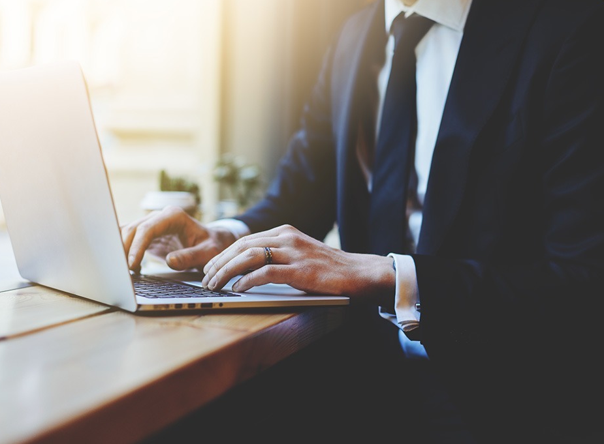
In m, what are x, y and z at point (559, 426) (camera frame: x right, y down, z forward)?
(0.39, 0.31, 0.78)

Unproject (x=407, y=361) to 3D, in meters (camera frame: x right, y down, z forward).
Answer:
(0.21, 0.28, 1.02)

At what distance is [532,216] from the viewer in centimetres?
88

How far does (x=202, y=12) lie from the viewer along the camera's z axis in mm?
2304

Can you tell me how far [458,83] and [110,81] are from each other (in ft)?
6.36

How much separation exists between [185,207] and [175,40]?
4.94 ft

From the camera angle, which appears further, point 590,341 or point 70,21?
point 70,21

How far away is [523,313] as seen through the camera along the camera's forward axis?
0.69 meters

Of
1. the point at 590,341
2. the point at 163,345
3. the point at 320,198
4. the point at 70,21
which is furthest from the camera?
the point at 70,21

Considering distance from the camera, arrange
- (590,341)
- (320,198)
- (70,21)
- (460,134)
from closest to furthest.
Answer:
(590,341)
(460,134)
(320,198)
(70,21)

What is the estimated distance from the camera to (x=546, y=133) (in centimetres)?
82

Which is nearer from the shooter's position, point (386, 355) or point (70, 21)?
point (386, 355)

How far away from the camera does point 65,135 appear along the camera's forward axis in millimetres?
539

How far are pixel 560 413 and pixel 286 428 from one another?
43 cm

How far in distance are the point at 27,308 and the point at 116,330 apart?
176 millimetres

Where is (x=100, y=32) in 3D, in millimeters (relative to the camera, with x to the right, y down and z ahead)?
(-922, -865, 2315)

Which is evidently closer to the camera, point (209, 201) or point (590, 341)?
point (590, 341)

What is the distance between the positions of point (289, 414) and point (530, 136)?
1.99 ft

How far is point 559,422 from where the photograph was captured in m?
0.78

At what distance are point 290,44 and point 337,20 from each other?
9.0 inches

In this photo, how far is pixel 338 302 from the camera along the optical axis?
67cm

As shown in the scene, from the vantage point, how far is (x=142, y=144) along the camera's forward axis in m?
2.46

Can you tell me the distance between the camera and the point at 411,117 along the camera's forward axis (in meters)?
1.05
